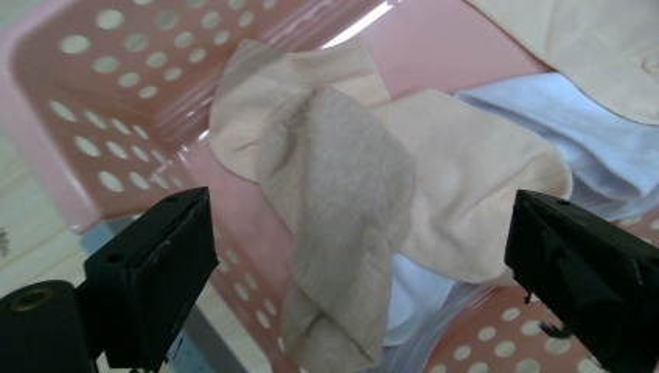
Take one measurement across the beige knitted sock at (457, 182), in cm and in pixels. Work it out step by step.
True size ~ 8.1 cm
Opposite edges: (420, 263), (489, 114)
Size in the image = sqrt((489 - 420)**2 + (263 - 114)**2) = 164 px
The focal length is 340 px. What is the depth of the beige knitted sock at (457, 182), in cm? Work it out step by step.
Distance = focal length * true size / size in the image = 340 * 8.1 / 164 = 16.8 cm
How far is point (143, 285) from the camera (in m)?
0.06
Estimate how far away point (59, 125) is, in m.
0.11
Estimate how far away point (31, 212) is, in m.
0.18
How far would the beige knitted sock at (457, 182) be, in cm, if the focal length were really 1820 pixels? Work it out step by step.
Distance = focal length * true size / size in the image = 1820 * 8.1 / 164 = 89.9 cm
